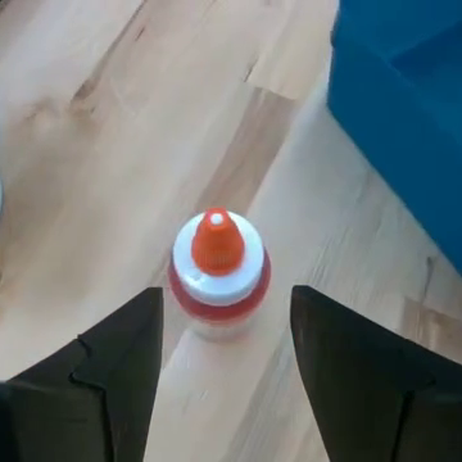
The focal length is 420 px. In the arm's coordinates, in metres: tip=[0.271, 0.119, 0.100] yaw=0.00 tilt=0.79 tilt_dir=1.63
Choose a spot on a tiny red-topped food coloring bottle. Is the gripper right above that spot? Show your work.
Tiny red-topped food coloring bottle: at (217, 272)
Going straight down, the gripper lands at: (229, 327)
Offset right in the picture ≈ -0.004 m
Offset up in the picture ≈ 0.012 m
Picture right, in the arm's axes = (cos(yaw), sin(yaw)) = (cos(0.00), sin(0.00)) = (1.000, 0.000)
Picture up, in the arm's axes = (-sin(yaw), cos(yaw)) = (0.000, 1.000)
Move = offset right × picture right + offset up × picture up = -0.004 × (1.000, 0.000) + 0.012 × (0.000, 1.000) = (-0.004, 0.012) m
New position = tip + move = (0.271, 0.119) + (-0.004, 0.012) = (0.267, 0.131) m
Length of the move = √((-0.004)² + 0.012²) = 0.013 m
Lined up (within 0.02 m)? 0.013 < 0.02, so yes
